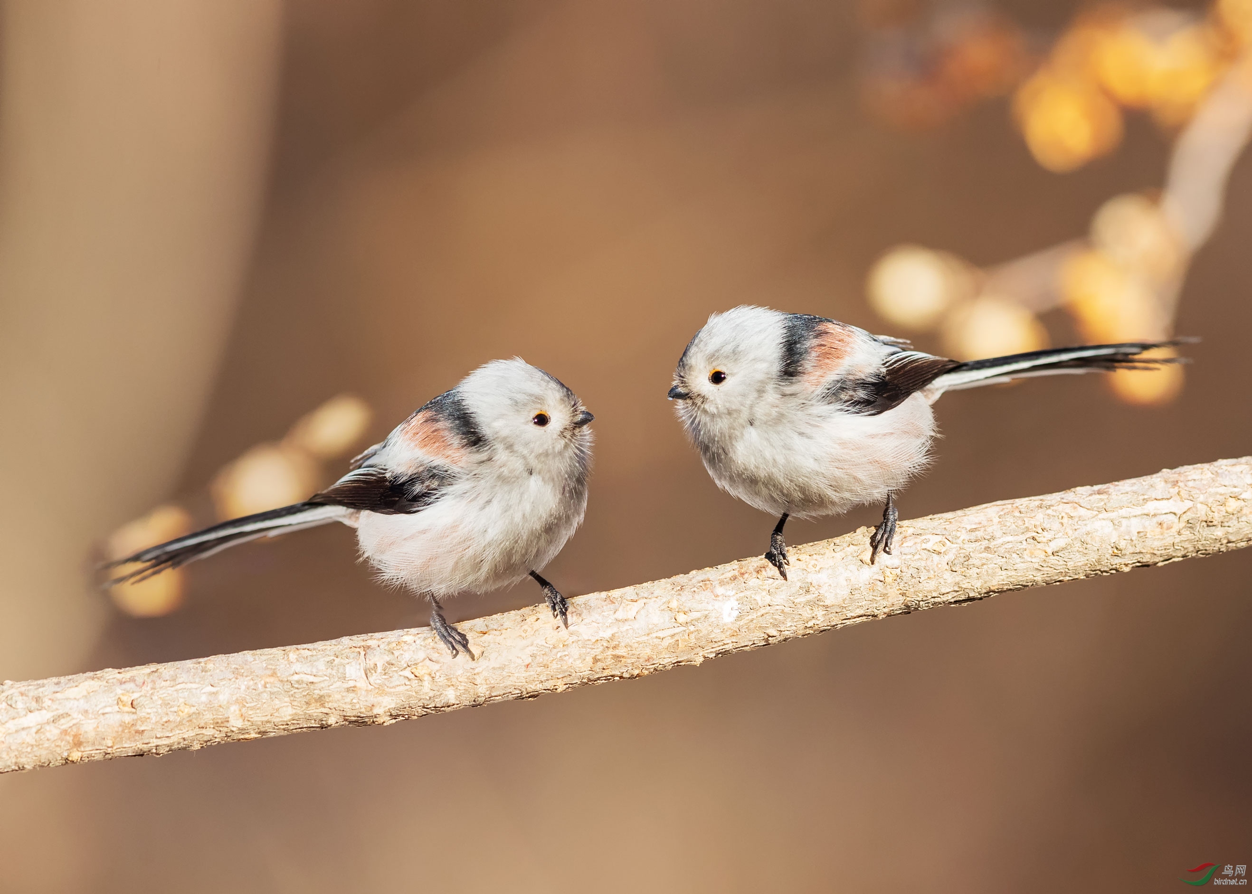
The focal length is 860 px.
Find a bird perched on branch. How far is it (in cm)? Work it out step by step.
Location: (834, 409)
Opposite edges: (684, 423), (1176, 360)
Apparent size = √((1176 − 684)² + (423 − 360)²) = 496 px
True size ≈ 11.8 cm
Depth = focal length × true size ÷ apparent size = 860 × 11.8 ÷ 496 = 20.5 cm
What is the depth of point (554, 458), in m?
0.204
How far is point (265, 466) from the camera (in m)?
0.260
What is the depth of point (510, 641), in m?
0.214
